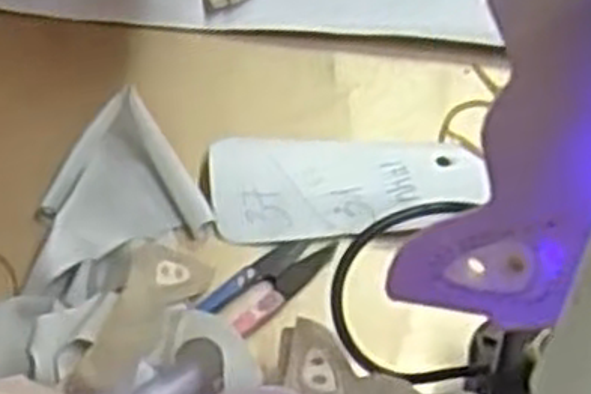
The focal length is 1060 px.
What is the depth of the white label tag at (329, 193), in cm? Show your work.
Edges: (207, 191), (489, 191)
Real size ≈ 10.7 cm
Size in pixels = 489 − 207 = 282 px
Distance from the camera = focal length × real size / size in pixels = 1060 × 10.7 / 282 = 40.2 cm
